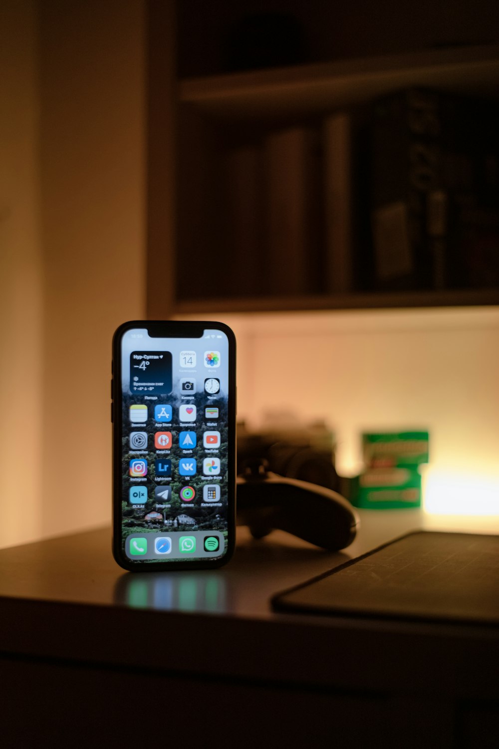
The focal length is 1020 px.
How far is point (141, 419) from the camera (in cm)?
64.0
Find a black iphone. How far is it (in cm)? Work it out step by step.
Location: (174, 444)
Opposite edges: (172, 567), (174, 323)
Apparent size = sqrt((174 - 172)^2 + (567 - 323)^2) = 244 px
Physical size ≈ 15.3 cm
Depth = focal length * physical size / apparent size = 1020 * 15.3 / 244 = 64.0 cm
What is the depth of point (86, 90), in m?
0.91
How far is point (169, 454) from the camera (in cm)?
64.1
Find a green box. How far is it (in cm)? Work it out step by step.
Location: (387, 488)
Opposite edges: (352, 491), (420, 485)
Apparent size = sqrt((420 - 352)^2 + (491 - 485)^2) = 68 px
Physical size ≈ 6.1 cm
Depth = focal length * physical size / apparent size = 1020 * 6.1 / 68 = 91.5 cm
